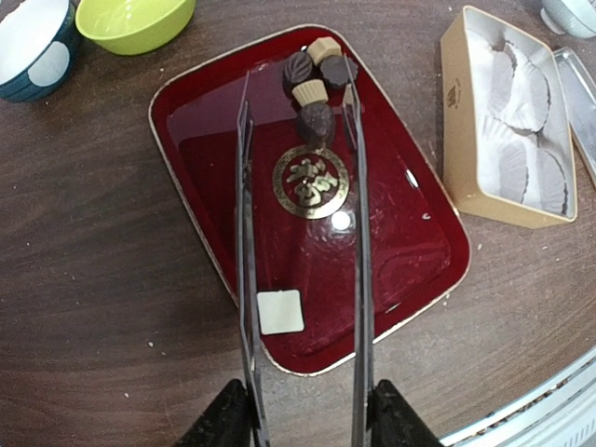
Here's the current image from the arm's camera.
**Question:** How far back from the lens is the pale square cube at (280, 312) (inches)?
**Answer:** 7.7 inches

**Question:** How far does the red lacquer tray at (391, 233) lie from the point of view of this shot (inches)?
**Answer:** 8.9 inches

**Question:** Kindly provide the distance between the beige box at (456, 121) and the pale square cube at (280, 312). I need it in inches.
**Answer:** 7.8 inches

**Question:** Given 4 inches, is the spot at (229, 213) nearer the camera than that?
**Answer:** nope

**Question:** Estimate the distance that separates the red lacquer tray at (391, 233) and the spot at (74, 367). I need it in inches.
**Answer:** 10.9 inches

